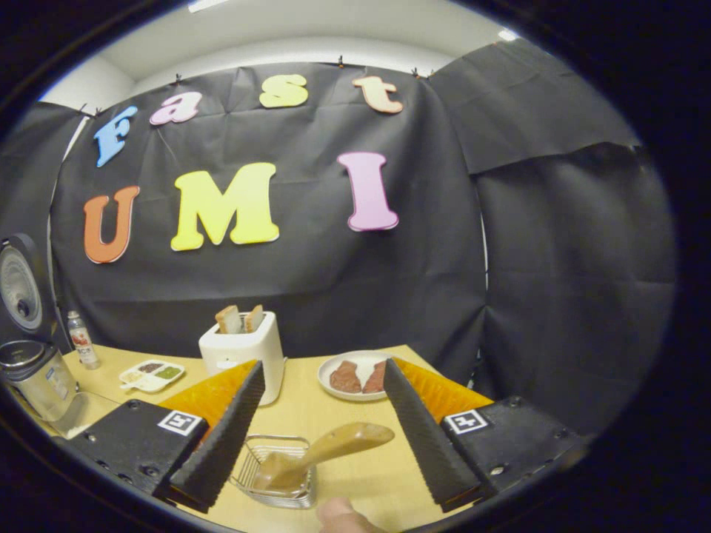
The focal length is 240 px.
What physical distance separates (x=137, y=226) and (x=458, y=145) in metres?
1.262

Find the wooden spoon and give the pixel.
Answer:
[326, 447]

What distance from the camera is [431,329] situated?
0.811 metres

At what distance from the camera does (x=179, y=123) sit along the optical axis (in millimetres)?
561

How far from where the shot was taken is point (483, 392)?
80.1 cm

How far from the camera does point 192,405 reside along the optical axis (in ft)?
0.234

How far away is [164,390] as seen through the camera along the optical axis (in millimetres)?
320

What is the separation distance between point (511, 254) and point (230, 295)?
94.7cm

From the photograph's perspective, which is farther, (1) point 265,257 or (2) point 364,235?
(2) point 364,235

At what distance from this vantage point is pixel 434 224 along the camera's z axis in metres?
0.804

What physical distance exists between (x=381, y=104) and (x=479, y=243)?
0.743 m

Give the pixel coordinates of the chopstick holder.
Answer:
(278, 473)

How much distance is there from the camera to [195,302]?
601mm

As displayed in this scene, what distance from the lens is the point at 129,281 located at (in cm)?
51.7

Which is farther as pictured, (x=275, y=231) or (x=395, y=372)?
(x=275, y=231)

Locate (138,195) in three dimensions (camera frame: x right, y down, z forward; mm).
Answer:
(-726, -289, 526)

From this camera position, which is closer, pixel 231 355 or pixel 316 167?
pixel 231 355

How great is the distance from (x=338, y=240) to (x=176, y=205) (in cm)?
54.9

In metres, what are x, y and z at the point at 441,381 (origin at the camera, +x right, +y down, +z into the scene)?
(0.050, 0.070, 0.112)
